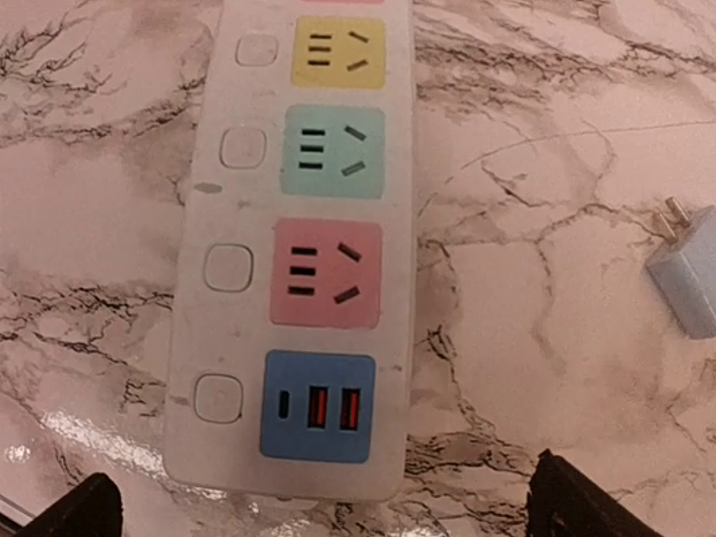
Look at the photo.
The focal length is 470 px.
Prompt: find the forward offset of the white power strip @ (287, 400) from the fingertips along the approach axis
Report lengths in m.
Response: That'd be 0.046 metres.

